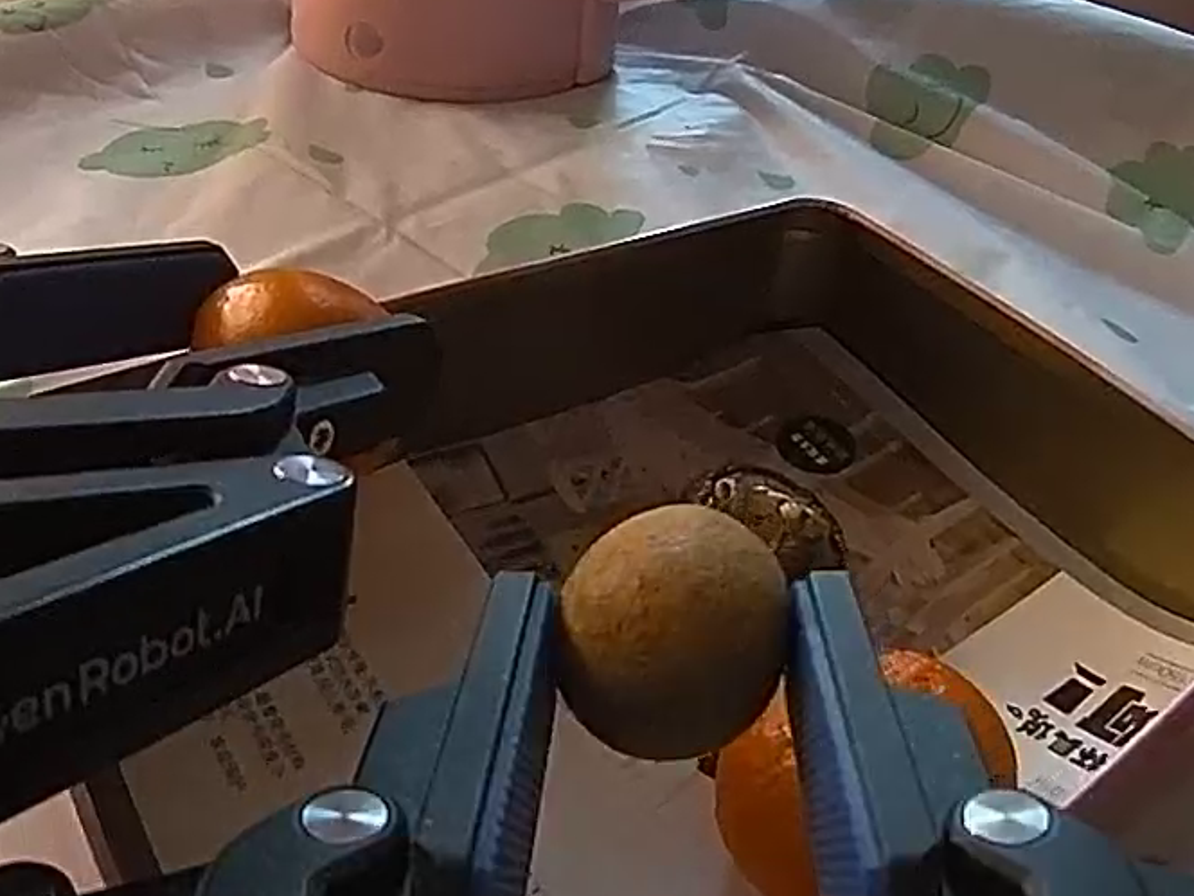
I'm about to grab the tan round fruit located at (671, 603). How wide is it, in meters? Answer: 0.023 meters
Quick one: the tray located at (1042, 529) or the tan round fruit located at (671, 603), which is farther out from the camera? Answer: the tray
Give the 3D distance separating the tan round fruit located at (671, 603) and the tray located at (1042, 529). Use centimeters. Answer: 15.3 centimeters
